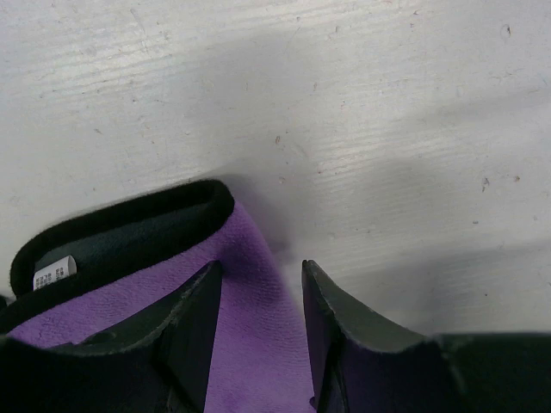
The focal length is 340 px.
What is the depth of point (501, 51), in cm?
13.5
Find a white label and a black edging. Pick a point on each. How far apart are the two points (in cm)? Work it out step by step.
White label: pixel (62, 268), depth ≈ 15.6 cm
Black edging: pixel (213, 194), depth ≈ 14.9 cm
Gap in the image plane ≈ 8.1 cm
Depth gap = 15.6 - 14.9 = 0.7 cm
Straight-line distance = √(gap in the image plane² + depth gap²) = √(8.1² + 0.7²) = 8.1 cm
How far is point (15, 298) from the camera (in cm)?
17.6
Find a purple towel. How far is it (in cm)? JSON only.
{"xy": [261, 365], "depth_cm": 18.5}
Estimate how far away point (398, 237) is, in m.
0.169
